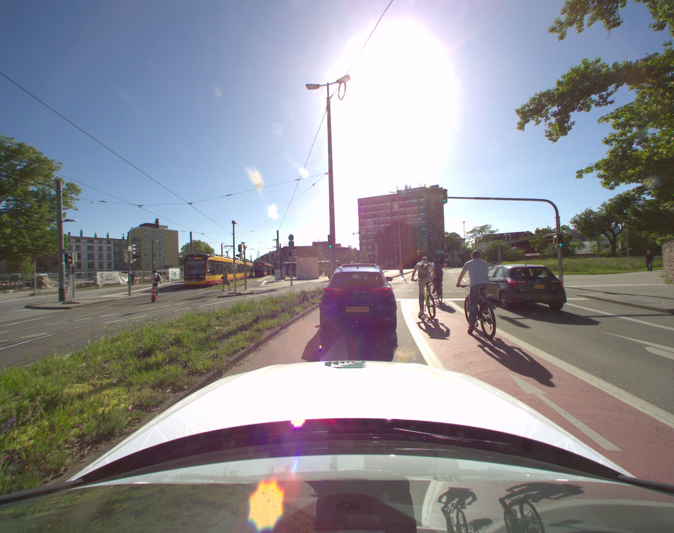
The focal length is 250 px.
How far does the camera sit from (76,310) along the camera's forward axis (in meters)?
11.6

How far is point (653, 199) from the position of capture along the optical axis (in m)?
12.7

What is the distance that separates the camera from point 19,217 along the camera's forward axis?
32534 mm

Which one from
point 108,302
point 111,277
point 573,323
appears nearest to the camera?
point 573,323

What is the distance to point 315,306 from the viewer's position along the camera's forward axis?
910 cm

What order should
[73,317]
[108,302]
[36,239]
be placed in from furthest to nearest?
[36,239] > [108,302] > [73,317]

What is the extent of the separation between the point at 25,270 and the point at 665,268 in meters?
82.5

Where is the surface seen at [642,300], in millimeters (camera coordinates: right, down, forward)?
(10703, 1244, 8980)

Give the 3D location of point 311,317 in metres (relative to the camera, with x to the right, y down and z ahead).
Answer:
(-0.90, 1.54, 7.59)

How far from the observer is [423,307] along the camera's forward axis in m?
8.08

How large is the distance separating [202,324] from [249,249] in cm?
1503

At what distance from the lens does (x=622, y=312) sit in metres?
7.51

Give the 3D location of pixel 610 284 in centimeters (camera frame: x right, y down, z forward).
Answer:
(1544, 109, 1446)

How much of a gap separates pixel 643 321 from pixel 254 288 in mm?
20175

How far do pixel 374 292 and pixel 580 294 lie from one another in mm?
11656

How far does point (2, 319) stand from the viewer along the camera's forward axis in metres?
9.86

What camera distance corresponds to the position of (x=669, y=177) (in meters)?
10.7

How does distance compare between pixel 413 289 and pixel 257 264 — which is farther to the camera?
pixel 257 264

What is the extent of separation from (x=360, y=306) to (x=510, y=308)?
6.10m

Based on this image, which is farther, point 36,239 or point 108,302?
point 36,239

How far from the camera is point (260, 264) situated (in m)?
55.5

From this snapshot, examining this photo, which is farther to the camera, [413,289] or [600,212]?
[600,212]

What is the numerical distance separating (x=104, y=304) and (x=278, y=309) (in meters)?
12.3
